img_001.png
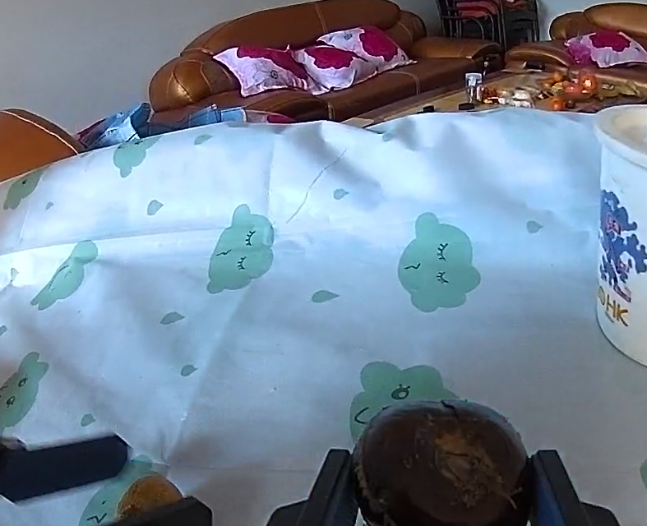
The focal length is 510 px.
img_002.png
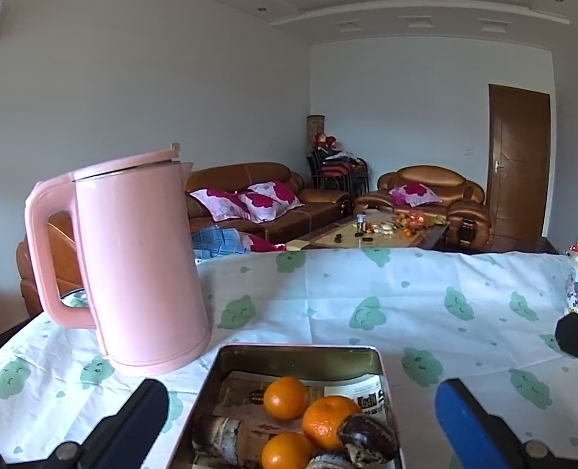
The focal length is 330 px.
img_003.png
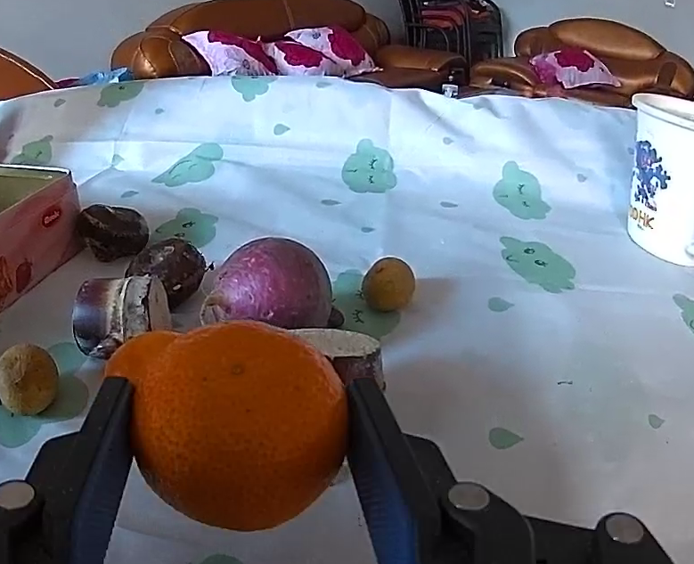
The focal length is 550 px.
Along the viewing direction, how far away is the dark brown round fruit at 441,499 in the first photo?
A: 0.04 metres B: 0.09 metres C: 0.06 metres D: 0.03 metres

B: 0.09 metres

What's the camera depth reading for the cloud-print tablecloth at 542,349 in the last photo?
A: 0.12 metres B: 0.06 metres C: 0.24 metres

C: 0.24 metres

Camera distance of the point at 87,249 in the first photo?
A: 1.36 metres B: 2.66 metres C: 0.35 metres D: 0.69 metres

C: 0.35 metres

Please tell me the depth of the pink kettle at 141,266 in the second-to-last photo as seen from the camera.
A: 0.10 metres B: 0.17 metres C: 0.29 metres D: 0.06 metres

C: 0.29 metres

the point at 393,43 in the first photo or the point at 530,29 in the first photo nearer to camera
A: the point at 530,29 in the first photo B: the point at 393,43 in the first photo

B: the point at 393,43 in the first photo

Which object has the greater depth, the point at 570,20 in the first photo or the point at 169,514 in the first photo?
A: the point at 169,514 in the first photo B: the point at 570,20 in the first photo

B: the point at 570,20 in the first photo

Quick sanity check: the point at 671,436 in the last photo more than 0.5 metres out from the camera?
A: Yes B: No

B: No

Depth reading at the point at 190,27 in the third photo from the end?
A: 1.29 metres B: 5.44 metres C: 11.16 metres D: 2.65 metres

D: 2.65 metres

